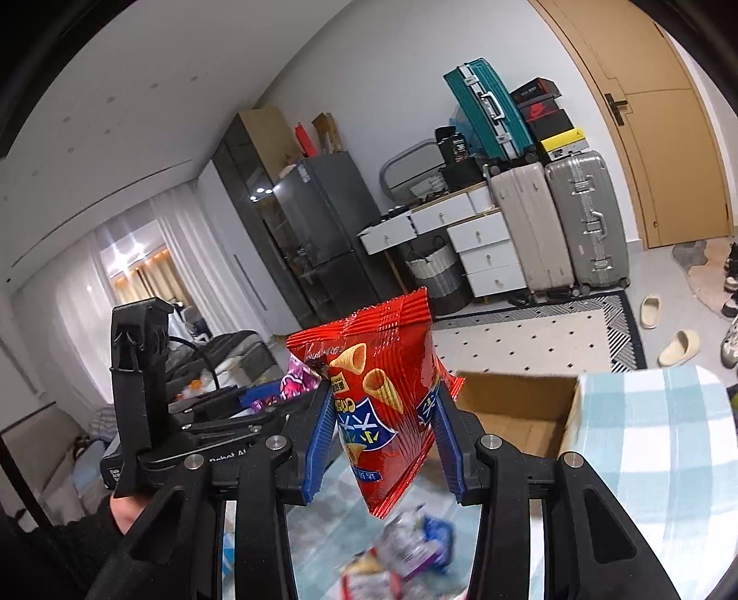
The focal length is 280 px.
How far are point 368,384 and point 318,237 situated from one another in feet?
8.38

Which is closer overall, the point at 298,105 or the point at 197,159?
the point at 298,105

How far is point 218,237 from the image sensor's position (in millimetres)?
3512

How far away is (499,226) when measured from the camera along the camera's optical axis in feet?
5.26

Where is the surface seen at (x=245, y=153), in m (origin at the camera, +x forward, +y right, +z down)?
(2.451, -1.504, -1.835)

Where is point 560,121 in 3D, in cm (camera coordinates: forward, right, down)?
(113.3, 108.1, -120.3)

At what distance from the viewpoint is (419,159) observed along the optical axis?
6.722 feet

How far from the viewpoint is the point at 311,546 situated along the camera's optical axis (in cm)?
38.5

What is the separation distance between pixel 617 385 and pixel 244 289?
13.627 feet

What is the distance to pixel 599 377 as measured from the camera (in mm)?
420

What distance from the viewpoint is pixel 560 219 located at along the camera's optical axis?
54.00 inches

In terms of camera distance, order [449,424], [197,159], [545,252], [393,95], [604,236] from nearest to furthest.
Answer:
[449,424] → [604,236] → [545,252] → [393,95] → [197,159]

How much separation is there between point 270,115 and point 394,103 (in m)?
1.51

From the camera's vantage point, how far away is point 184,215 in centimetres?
311.9

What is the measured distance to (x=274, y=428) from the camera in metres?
0.16

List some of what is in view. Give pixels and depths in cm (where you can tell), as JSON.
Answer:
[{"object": "open cardboard box", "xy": [516, 411], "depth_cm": 43.7}, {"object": "red cone-snack bag", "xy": [378, 397], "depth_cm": 10.2}, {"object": "blue-white checked cloth", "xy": [645, 443]}]

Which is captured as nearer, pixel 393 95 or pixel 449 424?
pixel 449 424

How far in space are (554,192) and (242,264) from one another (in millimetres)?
3636
